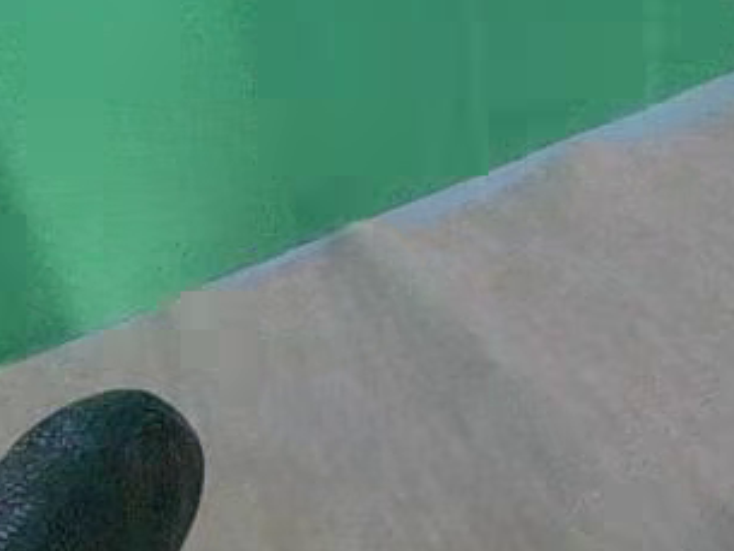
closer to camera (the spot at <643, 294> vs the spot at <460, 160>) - the spot at <643, 294>
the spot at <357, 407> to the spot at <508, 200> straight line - 12.3 centimeters
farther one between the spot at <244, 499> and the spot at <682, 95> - the spot at <682, 95>
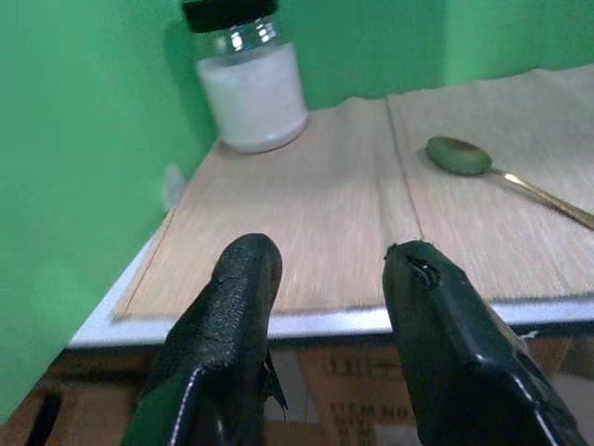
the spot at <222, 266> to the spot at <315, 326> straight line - 18.4 centimeters
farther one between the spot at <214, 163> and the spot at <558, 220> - the spot at <214, 163>
